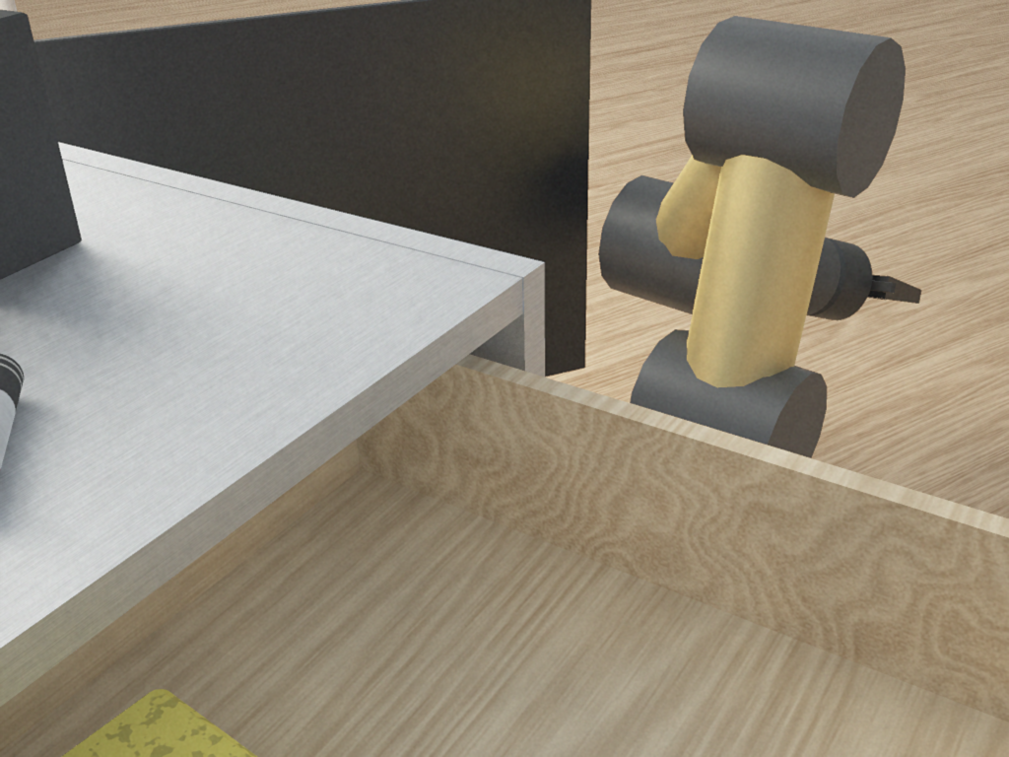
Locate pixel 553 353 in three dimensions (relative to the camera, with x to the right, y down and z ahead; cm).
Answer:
(4.6, -2.4, 103.8)

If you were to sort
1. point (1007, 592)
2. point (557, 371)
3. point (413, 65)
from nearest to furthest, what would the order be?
point (1007, 592), point (413, 65), point (557, 371)

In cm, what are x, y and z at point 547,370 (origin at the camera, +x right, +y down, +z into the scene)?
(4.1, -0.8, 104.5)

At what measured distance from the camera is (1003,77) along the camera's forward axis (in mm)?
2188

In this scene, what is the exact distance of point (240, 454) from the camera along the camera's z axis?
0.270 meters

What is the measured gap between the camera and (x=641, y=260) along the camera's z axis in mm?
872

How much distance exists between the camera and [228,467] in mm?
266

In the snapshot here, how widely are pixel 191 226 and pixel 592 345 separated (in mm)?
917

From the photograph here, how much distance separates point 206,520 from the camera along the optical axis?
0.256m

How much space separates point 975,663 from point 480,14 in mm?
677

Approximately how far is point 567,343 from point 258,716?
2.451ft

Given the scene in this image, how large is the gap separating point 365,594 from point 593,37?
2361 millimetres

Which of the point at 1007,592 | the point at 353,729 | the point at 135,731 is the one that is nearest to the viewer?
the point at 135,731

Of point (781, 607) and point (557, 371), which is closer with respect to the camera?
point (781, 607)

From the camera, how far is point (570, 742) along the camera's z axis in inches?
11.95

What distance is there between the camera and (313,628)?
34.5 centimetres

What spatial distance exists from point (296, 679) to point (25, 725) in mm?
76

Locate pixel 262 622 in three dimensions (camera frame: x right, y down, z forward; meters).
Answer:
(-0.077, 0.078, 0.347)

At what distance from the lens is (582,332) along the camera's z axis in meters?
1.039

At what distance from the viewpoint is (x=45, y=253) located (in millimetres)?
373

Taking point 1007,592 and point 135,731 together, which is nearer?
point 135,731

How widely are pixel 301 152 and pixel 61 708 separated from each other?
1.971 feet
